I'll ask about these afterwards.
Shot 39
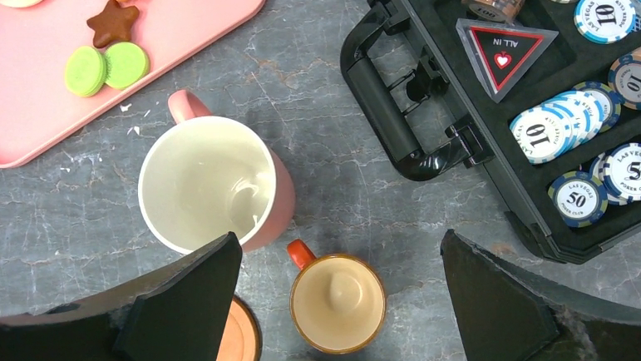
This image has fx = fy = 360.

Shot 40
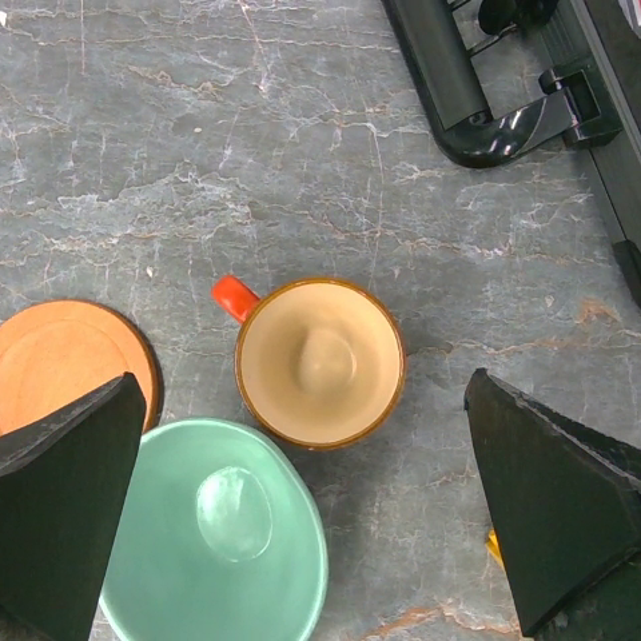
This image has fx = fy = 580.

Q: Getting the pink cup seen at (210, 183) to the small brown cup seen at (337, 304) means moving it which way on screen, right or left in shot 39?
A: right
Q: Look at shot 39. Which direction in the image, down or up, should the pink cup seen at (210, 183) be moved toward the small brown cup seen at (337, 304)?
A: down
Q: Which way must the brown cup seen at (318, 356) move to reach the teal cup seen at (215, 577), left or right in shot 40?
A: left
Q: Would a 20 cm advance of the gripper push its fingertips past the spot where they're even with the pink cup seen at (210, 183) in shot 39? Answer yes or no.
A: yes
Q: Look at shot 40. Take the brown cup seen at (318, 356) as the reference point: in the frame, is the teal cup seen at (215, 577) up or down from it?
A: down
